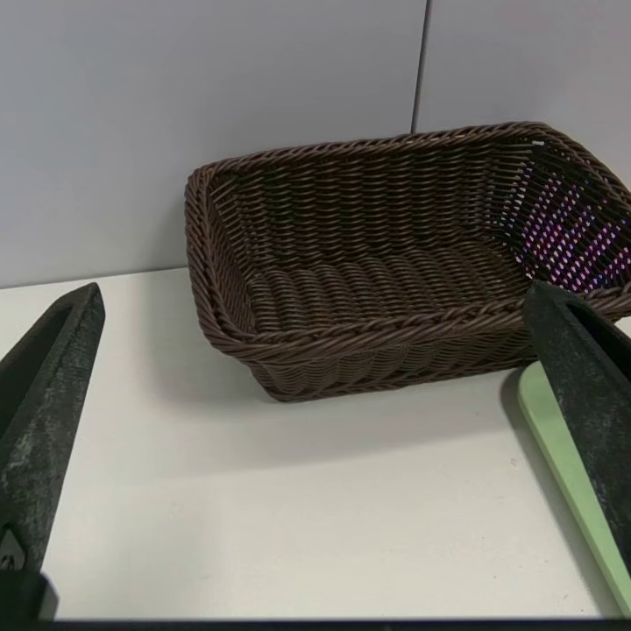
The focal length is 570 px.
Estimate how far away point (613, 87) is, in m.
0.436
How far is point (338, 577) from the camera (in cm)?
31.6
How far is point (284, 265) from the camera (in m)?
0.484
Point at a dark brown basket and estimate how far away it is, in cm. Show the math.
Pixel: (407, 254)
Opposite edges: (421, 133), (454, 378)
Span in the image = sqrt((454 - 421)^2 + (378 - 133)^2) = 247 px
Physical span: about 19.1 cm
Distance from the camera = focal length * physical span / span in the image = 570 * 19.1 / 247 = 44.1 cm
